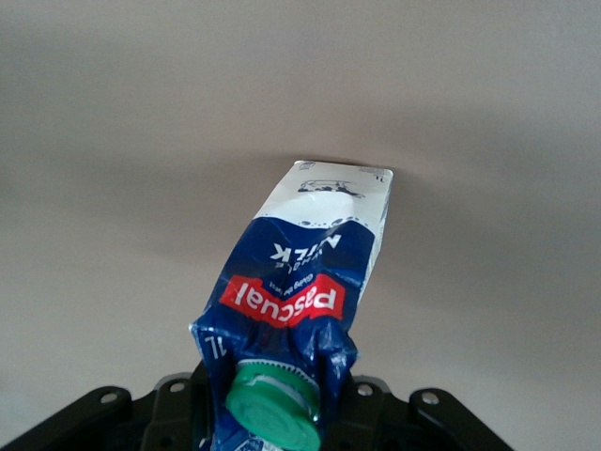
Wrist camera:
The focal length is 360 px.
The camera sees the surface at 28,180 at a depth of 0.33 m.
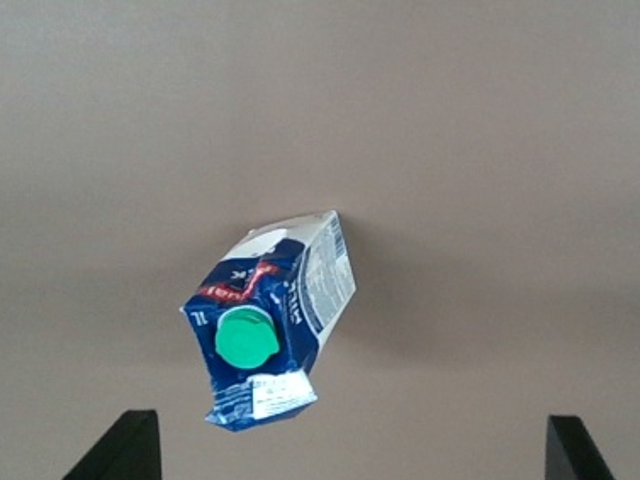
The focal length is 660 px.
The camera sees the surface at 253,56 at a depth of 0.52 m.
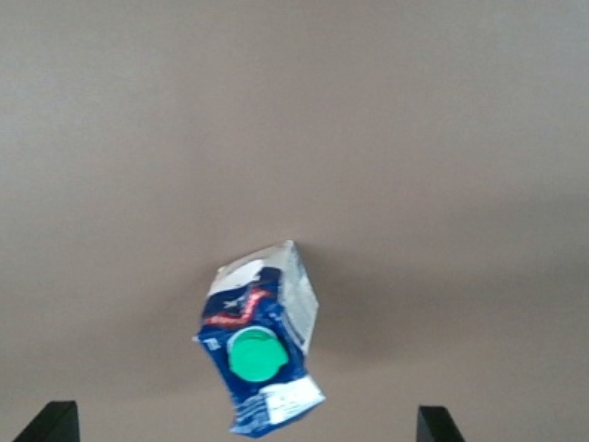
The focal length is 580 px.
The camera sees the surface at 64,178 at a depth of 0.53 m.
